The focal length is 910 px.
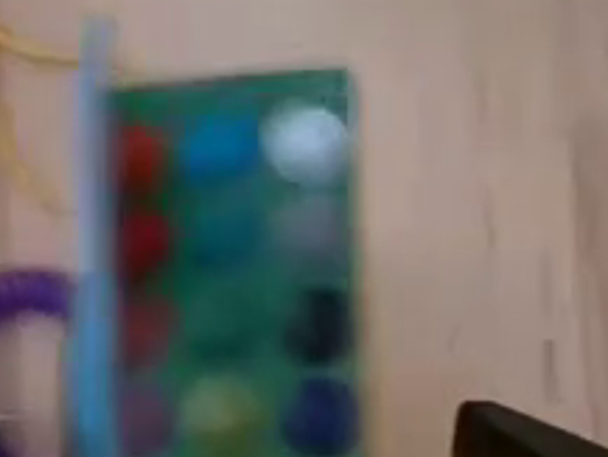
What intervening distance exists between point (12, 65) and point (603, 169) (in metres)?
0.119

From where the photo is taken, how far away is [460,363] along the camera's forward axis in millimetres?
176

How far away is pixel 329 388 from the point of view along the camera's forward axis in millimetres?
79

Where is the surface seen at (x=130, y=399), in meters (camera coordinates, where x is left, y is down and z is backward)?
(0.016, 0.015, -0.080)

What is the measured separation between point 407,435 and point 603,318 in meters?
0.041

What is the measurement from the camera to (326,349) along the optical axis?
0.080m

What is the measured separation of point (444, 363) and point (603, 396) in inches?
1.11

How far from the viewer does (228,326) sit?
0.081m

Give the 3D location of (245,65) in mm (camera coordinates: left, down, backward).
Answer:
(13, -33, -188)

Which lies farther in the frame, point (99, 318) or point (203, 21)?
point (203, 21)

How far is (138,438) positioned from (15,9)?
13.9 centimetres

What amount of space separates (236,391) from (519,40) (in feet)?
0.415

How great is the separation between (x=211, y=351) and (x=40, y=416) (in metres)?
0.109

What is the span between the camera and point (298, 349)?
80 millimetres

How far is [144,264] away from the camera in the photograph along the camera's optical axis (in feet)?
0.270

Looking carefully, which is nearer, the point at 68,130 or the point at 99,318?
the point at 99,318

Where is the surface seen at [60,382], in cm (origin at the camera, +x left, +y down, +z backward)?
(4.9, 3.1, -17.6)

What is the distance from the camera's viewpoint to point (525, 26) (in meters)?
0.187

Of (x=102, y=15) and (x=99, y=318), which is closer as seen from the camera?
(x=99, y=318)

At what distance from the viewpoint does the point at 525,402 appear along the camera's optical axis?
0.572ft

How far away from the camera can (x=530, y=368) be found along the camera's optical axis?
0.175 meters
